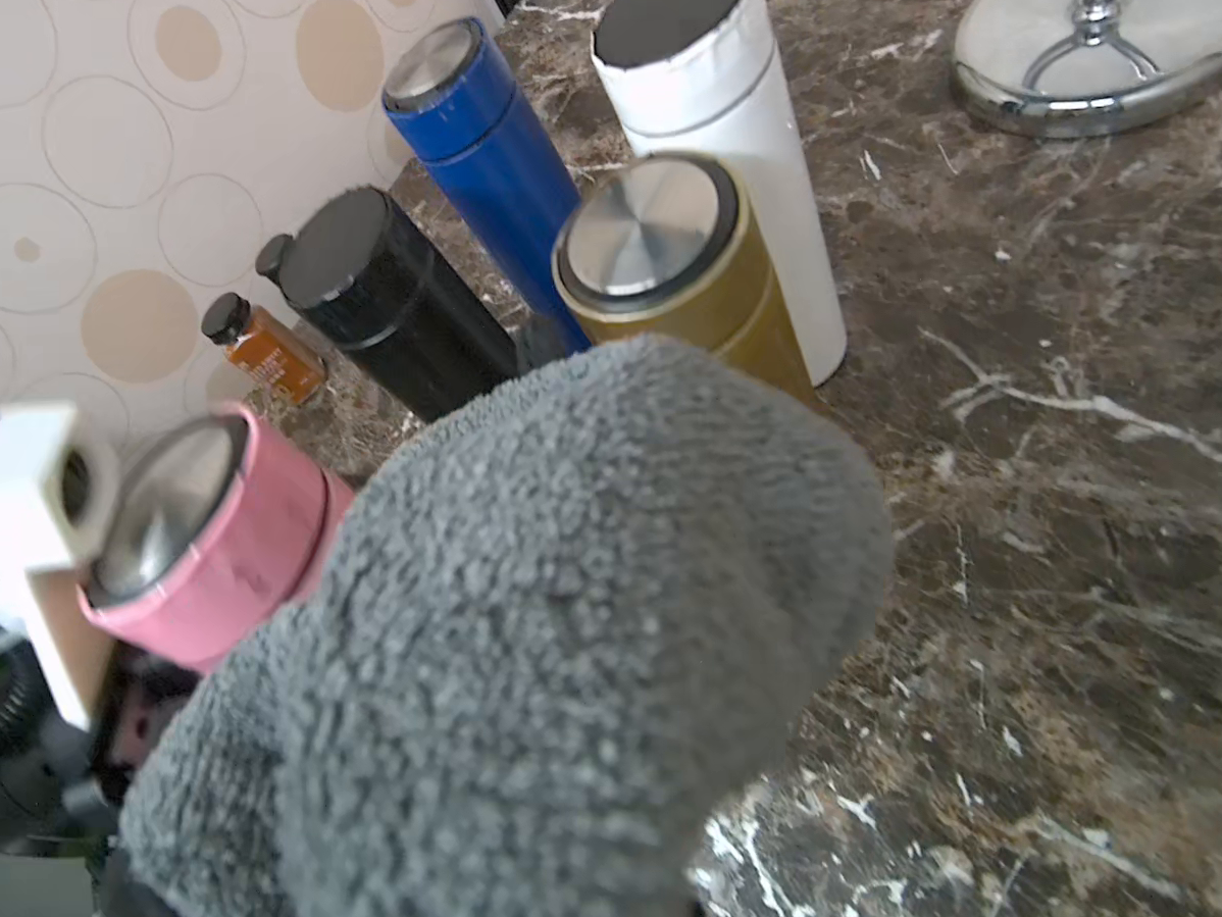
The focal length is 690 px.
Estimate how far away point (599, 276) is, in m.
0.209
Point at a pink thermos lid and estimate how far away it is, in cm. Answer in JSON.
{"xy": [226, 515], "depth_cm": 16.9}
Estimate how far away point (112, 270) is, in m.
0.636
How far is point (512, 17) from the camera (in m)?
0.784
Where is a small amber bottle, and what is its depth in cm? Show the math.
Pixel: (261, 345)
Endpoints: (211, 305), (315, 390)
Span in pixels = sqrt((315 - 211)^2 + (390 - 305)^2) = 134 px
Real span ≈ 11.0 cm
Distance from the camera = focal length * real span / span in pixels = 690 * 11.0 / 134 = 56.6 cm
